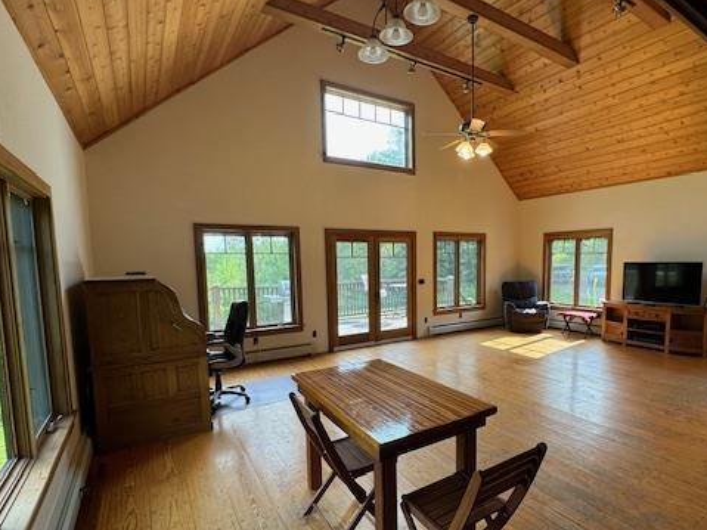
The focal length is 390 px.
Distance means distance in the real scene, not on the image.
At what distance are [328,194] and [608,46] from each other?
4118 mm

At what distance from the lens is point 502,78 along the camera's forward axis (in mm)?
6028

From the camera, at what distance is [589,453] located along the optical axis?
2.65 m

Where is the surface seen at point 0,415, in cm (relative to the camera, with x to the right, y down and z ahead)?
(-154, 68, 188)

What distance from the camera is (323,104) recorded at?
20.3ft

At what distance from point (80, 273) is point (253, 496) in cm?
262

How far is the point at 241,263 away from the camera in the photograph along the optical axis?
18.6 ft

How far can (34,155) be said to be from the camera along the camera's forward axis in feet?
8.25

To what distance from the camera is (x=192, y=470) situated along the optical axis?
2.83 m

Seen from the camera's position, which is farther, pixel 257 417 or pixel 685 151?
pixel 685 151

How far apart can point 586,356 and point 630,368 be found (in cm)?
69

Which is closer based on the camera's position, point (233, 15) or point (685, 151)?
point (233, 15)

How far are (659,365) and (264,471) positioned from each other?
517cm

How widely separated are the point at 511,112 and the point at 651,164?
232cm

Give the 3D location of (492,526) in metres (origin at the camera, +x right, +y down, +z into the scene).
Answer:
(0.55, 1.03, 1.41)

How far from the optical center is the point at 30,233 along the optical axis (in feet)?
8.70

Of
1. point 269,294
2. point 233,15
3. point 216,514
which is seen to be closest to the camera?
point 216,514

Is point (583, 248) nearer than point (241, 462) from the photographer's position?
No

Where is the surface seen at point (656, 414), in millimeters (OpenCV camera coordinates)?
(2829, 1390, 3256)

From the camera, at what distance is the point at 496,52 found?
19.0 ft

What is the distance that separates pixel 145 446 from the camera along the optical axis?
10.7ft

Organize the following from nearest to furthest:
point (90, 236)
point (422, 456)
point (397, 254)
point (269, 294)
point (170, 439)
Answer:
point (422, 456) → point (170, 439) → point (90, 236) → point (269, 294) → point (397, 254)

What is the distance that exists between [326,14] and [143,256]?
11.8ft
